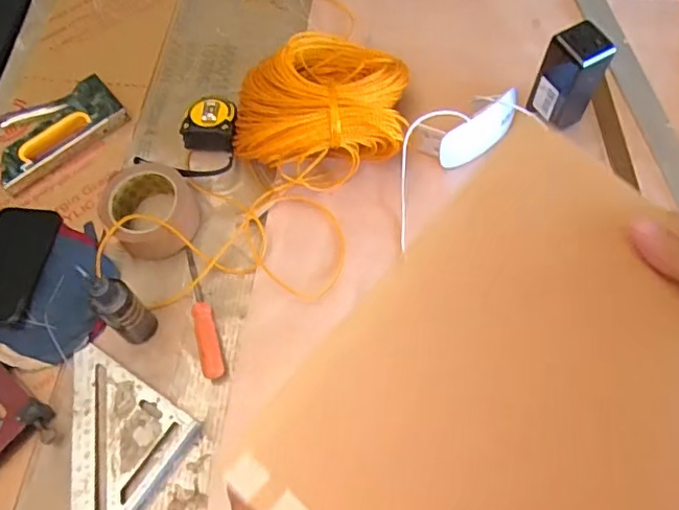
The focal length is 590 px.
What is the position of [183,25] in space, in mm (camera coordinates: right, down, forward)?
(-230, -337, 865)

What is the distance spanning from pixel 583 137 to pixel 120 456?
25.52 inches

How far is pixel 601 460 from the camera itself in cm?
37.0

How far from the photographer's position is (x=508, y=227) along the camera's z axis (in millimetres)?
405

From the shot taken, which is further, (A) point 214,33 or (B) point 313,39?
(A) point 214,33

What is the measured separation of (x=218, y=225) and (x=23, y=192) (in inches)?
9.74

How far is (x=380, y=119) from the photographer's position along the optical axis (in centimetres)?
65.4

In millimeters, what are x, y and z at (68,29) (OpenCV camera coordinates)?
(-390, -324, 846)

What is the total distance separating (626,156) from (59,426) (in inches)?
28.41

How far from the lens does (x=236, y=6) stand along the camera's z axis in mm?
870

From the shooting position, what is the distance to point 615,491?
361 mm

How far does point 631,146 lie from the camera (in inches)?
28.66

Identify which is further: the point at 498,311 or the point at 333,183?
the point at 333,183

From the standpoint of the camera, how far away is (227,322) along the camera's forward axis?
2.143 feet

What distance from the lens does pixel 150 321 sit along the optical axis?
2.151 ft

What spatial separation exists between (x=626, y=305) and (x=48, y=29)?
2.761 ft

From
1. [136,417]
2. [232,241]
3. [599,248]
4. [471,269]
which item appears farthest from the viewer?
[232,241]

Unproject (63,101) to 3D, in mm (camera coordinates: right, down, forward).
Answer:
(-372, -206, 793)

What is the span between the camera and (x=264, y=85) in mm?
692

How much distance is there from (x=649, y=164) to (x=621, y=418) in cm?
45.3

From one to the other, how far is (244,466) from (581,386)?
0.735ft

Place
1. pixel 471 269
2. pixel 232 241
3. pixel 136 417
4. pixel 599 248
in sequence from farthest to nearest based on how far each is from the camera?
pixel 232 241
pixel 136 417
pixel 471 269
pixel 599 248

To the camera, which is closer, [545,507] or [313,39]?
[545,507]
